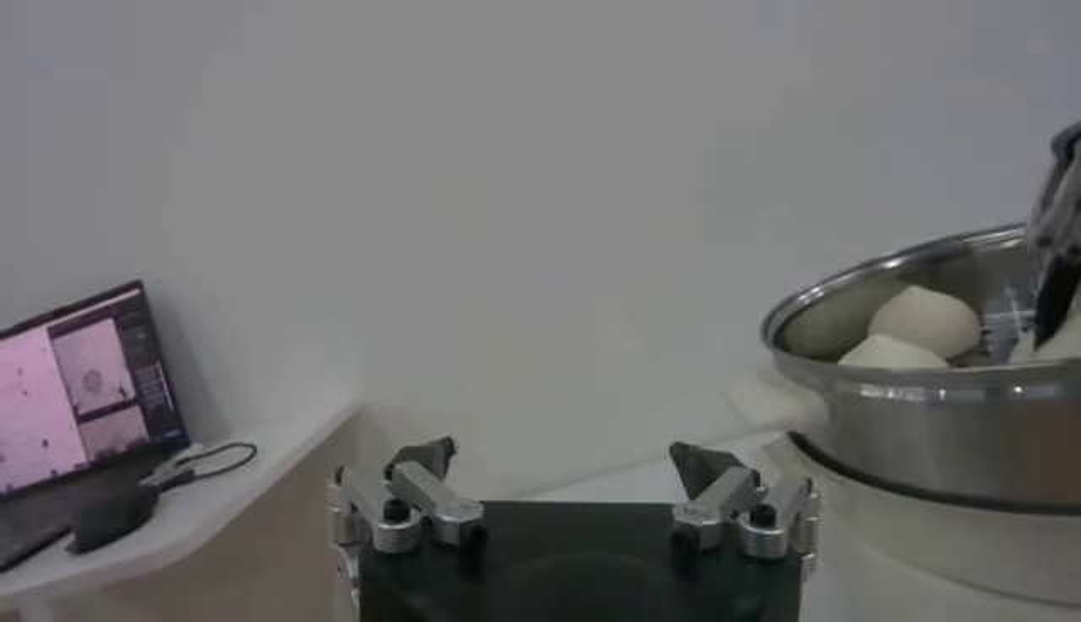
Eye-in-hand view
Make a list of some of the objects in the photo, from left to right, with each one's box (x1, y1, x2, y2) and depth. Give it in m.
1. laptop: [0, 282, 189, 571], 0.789 m
2. black computer mouse: [68, 487, 159, 554], 0.515 m
3. stainless steel steamer pot: [762, 225, 1081, 514], 0.255 m
4. white steamed bun: [838, 335, 949, 368], 0.364 m
5. white steamed bun: [870, 286, 981, 358], 0.417 m

